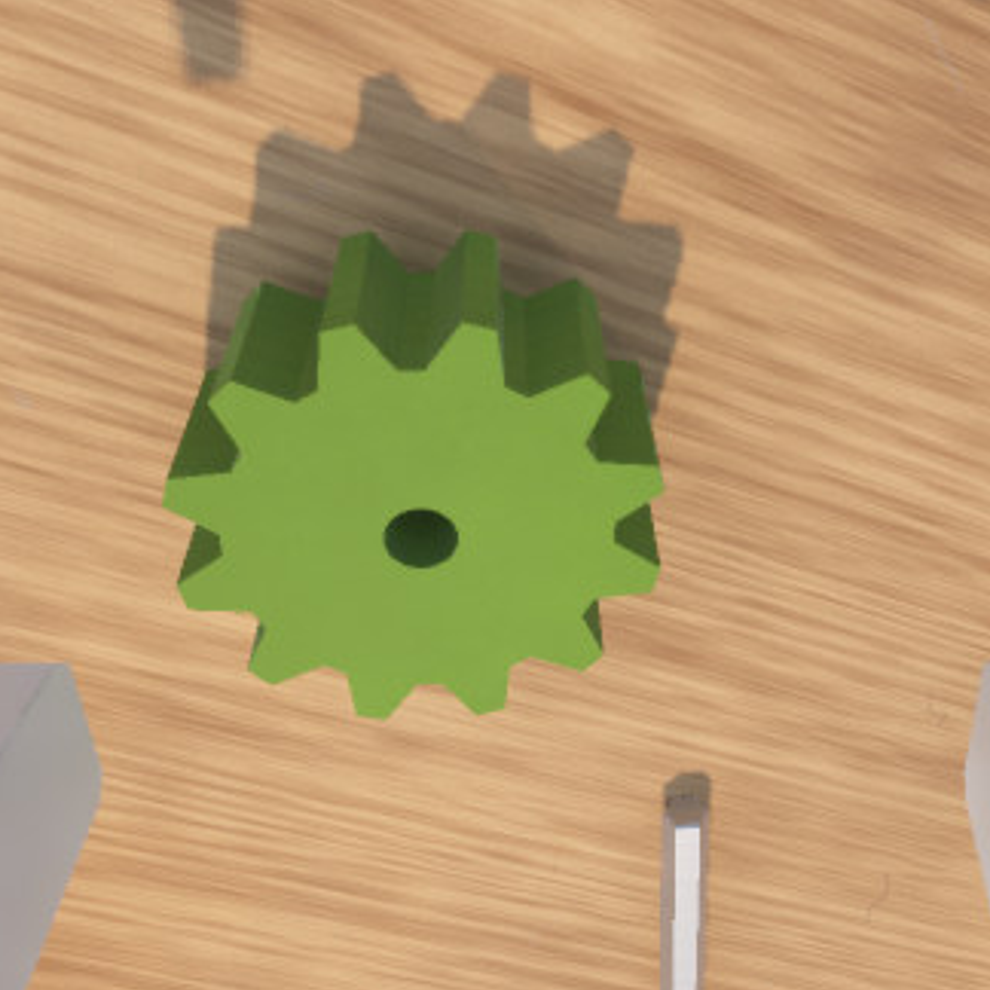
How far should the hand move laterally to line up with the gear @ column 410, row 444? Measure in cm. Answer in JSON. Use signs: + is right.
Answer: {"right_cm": -1.5}
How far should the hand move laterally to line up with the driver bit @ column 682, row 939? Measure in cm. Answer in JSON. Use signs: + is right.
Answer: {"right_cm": 1.5}
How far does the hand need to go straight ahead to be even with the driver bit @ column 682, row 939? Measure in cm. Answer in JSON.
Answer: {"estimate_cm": 5.2}
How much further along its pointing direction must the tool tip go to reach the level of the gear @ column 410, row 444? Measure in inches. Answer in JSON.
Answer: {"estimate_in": 1.4}
